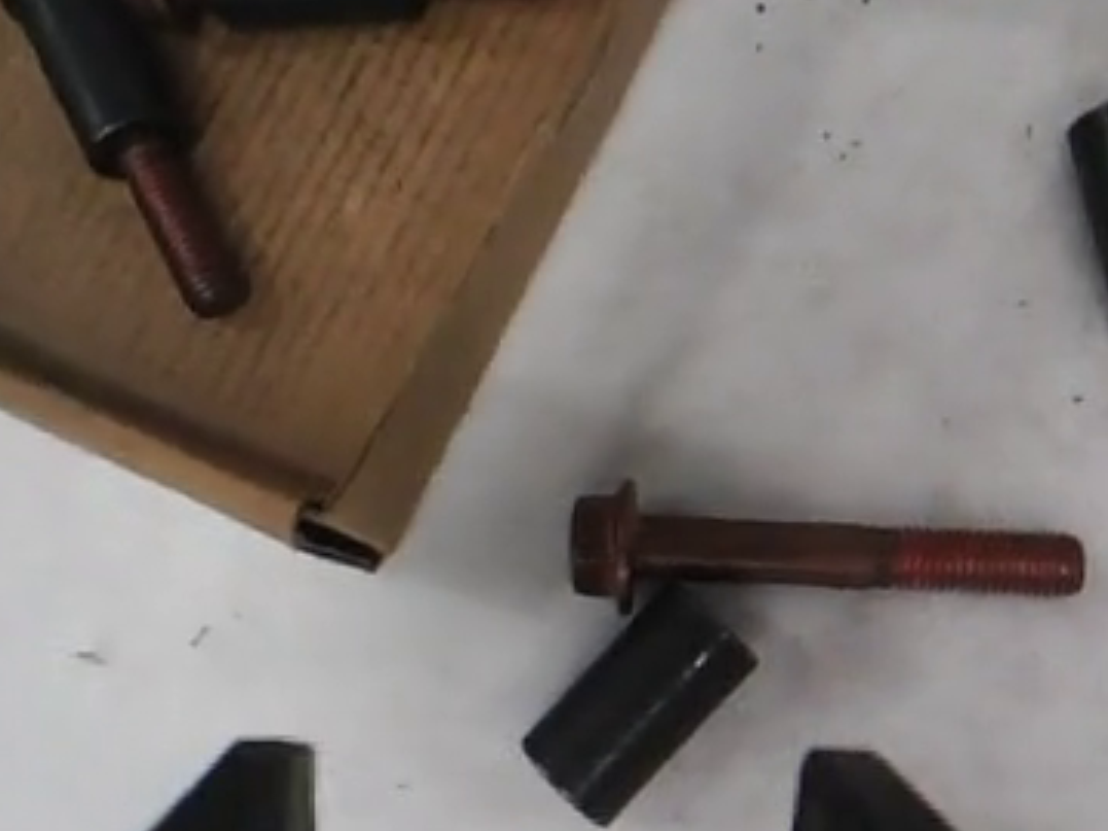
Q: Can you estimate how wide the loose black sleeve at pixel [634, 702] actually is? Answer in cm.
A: Something like 1.7 centimetres.
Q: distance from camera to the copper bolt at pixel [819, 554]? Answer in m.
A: The depth is 0.226 metres.
